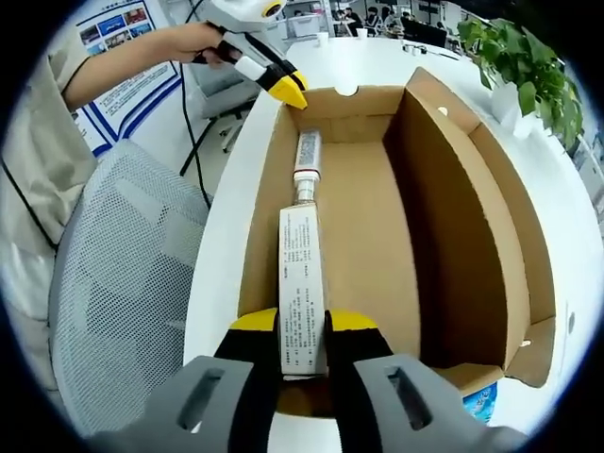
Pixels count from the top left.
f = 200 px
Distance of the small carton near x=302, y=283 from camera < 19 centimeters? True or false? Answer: True.
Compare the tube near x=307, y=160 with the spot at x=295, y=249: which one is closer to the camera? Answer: The spot at x=295, y=249.
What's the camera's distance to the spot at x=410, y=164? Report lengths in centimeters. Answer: 20.6 centimeters.
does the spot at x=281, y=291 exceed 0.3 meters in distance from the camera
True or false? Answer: False.
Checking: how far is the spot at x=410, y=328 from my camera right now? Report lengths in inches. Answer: 5.5 inches.
